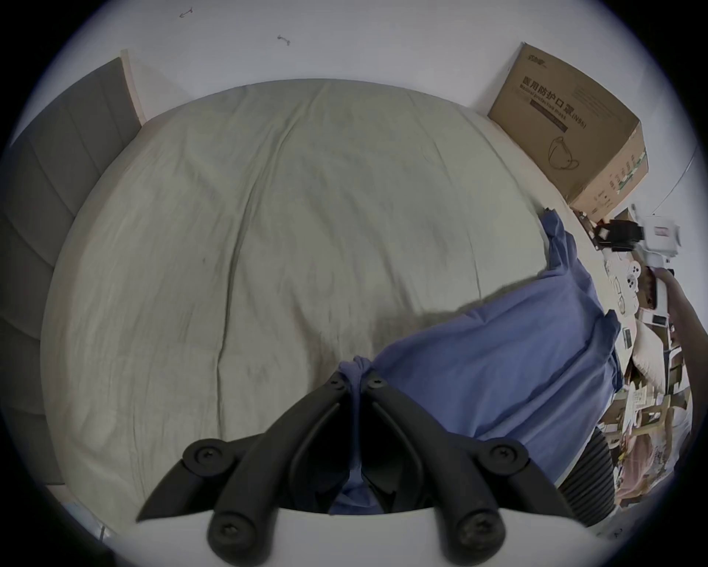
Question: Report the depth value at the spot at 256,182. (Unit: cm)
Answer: Roughly 22.3 centimeters.

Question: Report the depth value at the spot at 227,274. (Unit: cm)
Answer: Roughly 17.1 centimeters.

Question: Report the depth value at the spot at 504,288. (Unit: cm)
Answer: Roughly 21.5 centimeters.

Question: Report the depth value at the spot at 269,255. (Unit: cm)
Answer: Roughly 18.5 centimeters.

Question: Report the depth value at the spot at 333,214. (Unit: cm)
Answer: Roughly 21.6 centimeters.

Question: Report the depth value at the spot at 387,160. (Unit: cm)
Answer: Roughly 27.8 centimeters.

